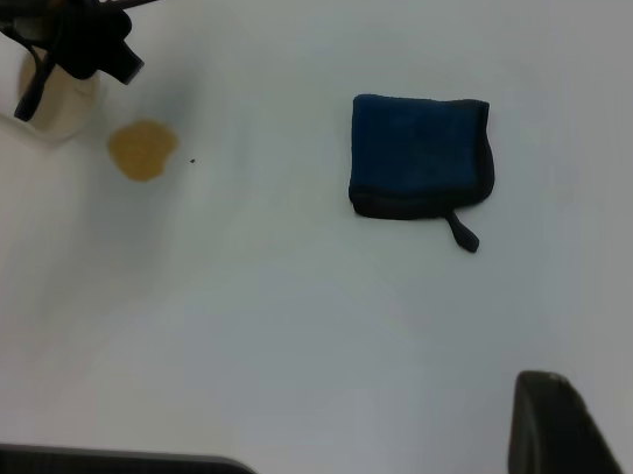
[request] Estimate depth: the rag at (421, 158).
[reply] 56.6 cm.
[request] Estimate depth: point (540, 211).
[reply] 55.3 cm.
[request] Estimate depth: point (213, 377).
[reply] 50.2 cm.
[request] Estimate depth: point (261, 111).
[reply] 62.8 cm.
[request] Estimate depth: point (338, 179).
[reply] 58.3 cm.
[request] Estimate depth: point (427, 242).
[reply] 54.6 cm.
